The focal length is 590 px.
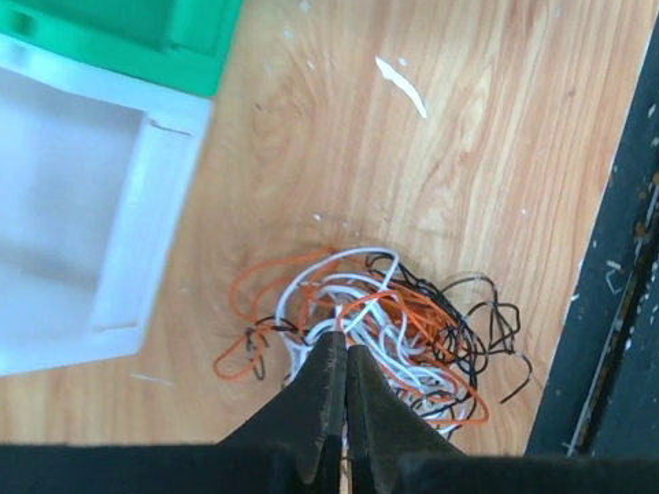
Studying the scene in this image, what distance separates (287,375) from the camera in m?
0.301

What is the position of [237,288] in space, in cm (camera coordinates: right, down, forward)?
(-4.6, 2.1, 30.0)

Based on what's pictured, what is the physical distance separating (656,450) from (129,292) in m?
0.302

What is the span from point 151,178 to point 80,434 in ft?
0.531

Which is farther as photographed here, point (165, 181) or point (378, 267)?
point (378, 267)

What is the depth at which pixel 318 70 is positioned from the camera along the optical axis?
10.79 inches

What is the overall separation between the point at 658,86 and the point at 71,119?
0.279 metres

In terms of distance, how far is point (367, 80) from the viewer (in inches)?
10.86

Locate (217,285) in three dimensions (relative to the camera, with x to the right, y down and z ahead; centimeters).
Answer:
(-5.6, 2.0, 29.9)

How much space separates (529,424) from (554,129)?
0.163 m

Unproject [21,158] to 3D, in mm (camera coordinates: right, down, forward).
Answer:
(-143, -41, 279)

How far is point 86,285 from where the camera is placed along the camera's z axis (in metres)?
0.294

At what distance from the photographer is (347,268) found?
0.971ft

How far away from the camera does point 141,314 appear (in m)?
0.267

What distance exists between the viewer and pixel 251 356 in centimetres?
31.0

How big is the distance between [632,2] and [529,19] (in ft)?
0.158

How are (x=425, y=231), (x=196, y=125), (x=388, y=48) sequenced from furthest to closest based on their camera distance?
(x=425, y=231) → (x=388, y=48) → (x=196, y=125)

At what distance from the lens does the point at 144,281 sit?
0.261 metres

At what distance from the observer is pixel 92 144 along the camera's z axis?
0.279m

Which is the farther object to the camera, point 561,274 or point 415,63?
point 561,274

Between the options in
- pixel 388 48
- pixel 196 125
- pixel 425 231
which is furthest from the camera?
pixel 425 231

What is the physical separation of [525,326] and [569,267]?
38 mm
